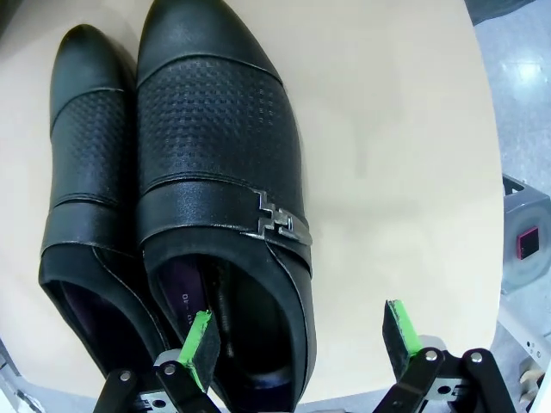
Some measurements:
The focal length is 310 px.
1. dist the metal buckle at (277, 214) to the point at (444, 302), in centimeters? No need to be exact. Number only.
17
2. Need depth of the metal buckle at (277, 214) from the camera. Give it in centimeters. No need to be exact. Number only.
14
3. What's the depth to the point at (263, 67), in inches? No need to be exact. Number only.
6
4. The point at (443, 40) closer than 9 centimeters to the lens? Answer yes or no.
No
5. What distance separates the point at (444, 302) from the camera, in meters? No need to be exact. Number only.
0.22
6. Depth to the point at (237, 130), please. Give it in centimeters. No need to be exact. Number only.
15
